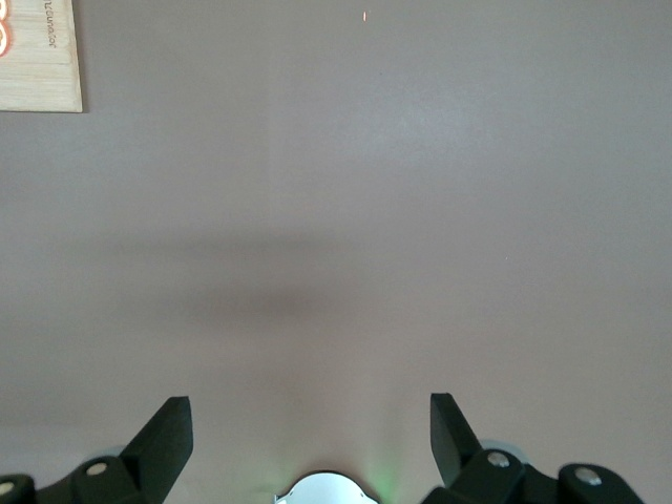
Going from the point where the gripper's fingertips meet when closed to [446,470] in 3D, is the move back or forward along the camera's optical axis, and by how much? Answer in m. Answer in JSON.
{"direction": "back", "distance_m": 0.035}

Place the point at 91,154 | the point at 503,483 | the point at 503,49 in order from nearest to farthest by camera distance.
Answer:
the point at 503,483, the point at 503,49, the point at 91,154

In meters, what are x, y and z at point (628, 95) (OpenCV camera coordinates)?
(0.416, -0.228, 0.578)

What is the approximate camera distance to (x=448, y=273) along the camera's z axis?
0.64 metres

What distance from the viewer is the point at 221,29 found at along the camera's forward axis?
571 millimetres

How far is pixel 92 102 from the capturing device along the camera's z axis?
594 mm

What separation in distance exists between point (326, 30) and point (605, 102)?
1.357 feet

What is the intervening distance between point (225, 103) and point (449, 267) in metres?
0.42

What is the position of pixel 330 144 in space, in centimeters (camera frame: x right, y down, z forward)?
(-1.2, -16.2, 60.1)

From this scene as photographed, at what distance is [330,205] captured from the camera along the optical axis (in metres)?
0.62

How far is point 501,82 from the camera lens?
0.58 m

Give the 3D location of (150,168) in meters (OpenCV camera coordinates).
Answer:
(-0.285, -0.129, 0.613)

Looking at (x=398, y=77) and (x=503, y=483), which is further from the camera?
(x=398, y=77)

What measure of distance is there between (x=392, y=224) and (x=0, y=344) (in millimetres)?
684

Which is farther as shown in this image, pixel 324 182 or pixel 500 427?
pixel 500 427

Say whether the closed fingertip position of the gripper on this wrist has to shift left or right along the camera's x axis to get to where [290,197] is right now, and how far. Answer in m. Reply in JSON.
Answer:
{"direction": "left", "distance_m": 0.062}

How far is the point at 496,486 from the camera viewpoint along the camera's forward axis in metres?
0.09

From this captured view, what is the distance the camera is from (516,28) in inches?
22.14

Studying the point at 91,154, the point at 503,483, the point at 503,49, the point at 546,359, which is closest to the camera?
the point at 503,483

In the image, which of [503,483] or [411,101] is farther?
[411,101]

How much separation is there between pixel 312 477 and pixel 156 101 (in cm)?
66.8

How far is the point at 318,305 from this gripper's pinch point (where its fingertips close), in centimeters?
49.1

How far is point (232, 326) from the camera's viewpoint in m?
0.66

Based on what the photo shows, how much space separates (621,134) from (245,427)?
2.482 feet

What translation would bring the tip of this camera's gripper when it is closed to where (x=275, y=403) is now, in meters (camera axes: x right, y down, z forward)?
(-0.097, 0.197, 0.528)

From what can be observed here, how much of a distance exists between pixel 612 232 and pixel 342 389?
49.3 centimetres

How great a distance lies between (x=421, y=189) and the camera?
0.61m
